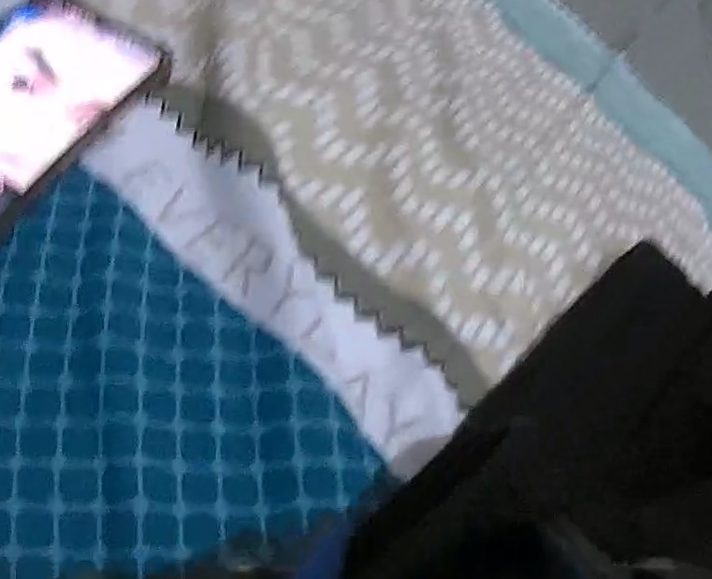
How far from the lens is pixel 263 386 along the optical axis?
0.20 metres

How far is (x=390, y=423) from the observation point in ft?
0.72

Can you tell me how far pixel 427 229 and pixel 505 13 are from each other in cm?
24.8

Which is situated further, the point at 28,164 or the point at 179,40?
the point at 179,40

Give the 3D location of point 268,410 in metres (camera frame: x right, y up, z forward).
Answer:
(-0.026, -0.035, 0.199)

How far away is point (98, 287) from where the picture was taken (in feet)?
0.66

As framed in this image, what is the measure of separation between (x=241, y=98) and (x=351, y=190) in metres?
0.06

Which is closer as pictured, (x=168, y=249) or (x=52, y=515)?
(x=52, y=515)

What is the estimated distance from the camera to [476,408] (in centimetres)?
22.8

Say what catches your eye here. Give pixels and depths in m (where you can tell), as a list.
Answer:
- patterned bedspread [359, 103]: 0.311 m
- black pants [696, 421]

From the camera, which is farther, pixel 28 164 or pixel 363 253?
pixel 363 253

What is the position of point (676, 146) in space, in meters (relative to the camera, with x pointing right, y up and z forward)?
(0.233, 0.111, 0.465)

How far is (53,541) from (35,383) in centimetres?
4.5

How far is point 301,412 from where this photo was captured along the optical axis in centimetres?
20.2

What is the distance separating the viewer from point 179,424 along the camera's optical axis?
0.19 m

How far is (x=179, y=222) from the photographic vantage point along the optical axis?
230 millimetres

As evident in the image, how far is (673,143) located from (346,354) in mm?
359

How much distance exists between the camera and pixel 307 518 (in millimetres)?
184
